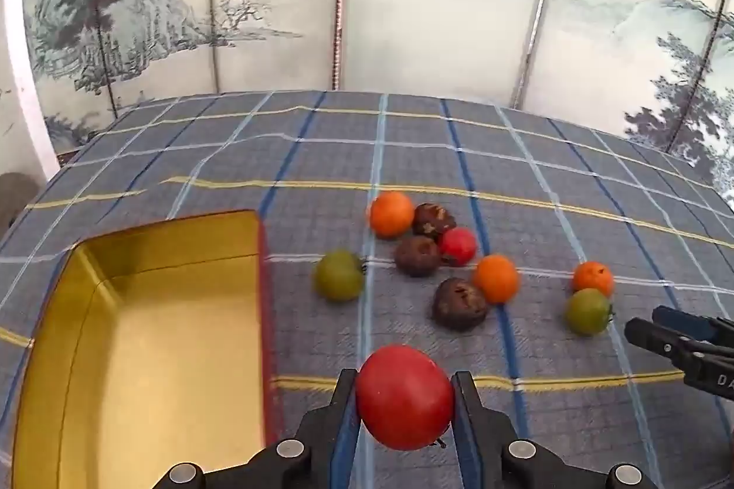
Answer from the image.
- How far is the red fruit seen at (403, 393) located from the gold tray seen at (149, 372) (inches)? Answer in JSON.
- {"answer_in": 7.9}
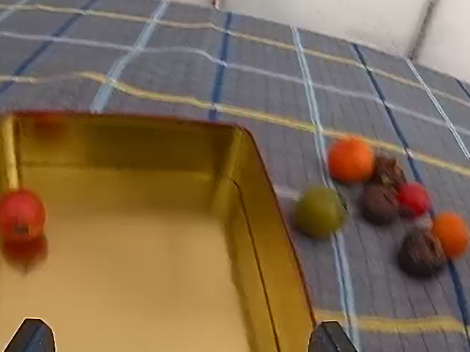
- How far is the green fruit seen at (319, 213) located from the red fruit seen at (19, 217) (inches)? Answer in JSON.
- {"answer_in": 7.5}
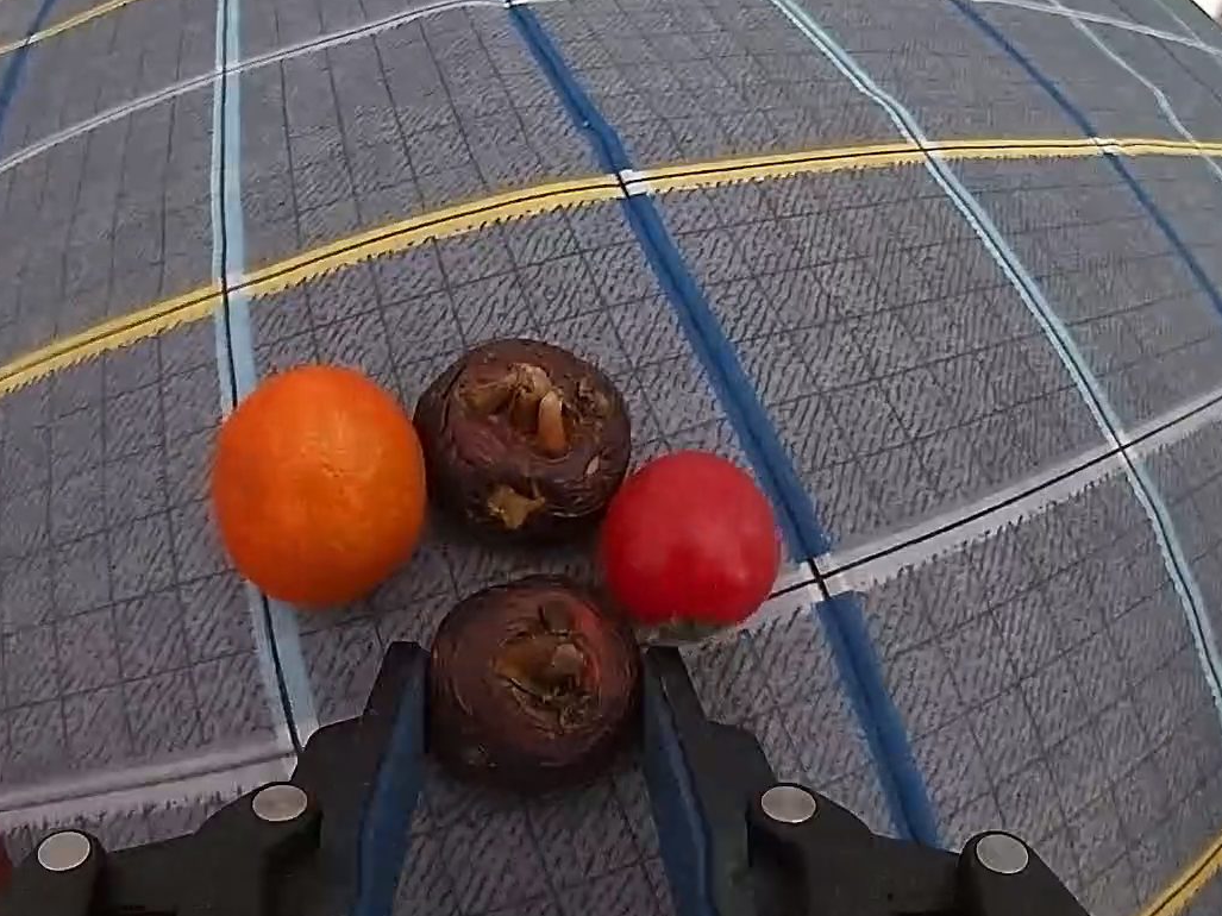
- How far is the red fruit seen at (688, 546) located from the dark brown fruit seen at (536, 675) (inches)? Answer in JSON.
- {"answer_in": 1.2}
